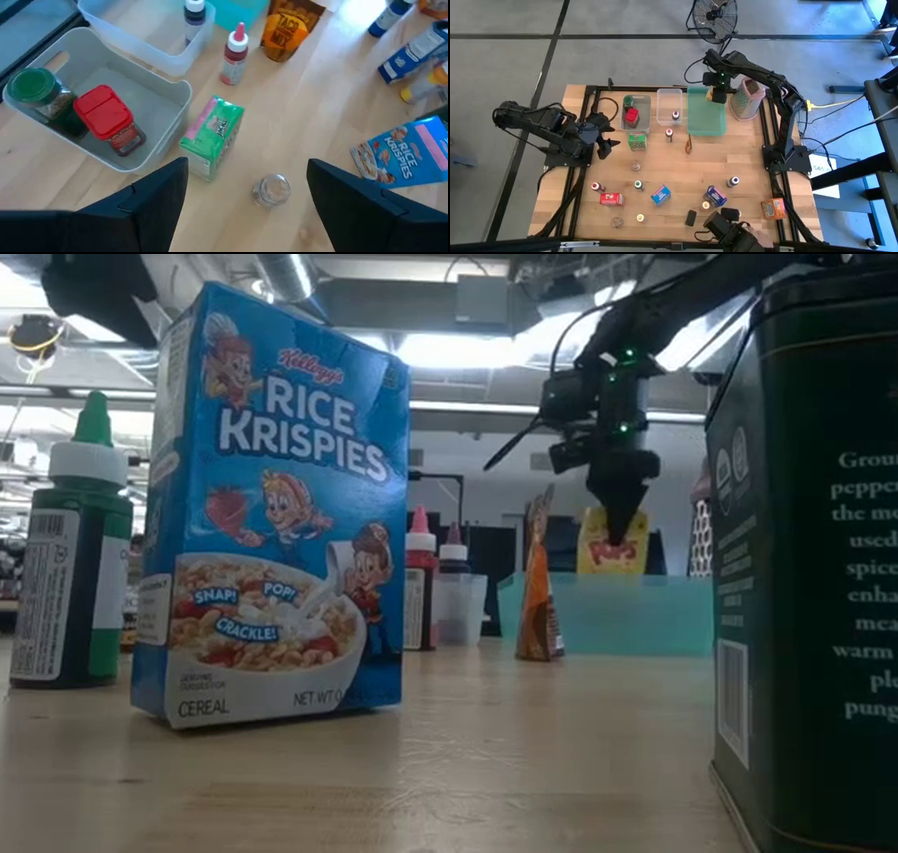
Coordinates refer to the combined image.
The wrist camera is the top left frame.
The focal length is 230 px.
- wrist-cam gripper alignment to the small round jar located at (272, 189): right 0.048 m / down 0.113 m
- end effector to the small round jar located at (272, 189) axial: 0.144 m
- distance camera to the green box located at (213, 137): 0.228 m
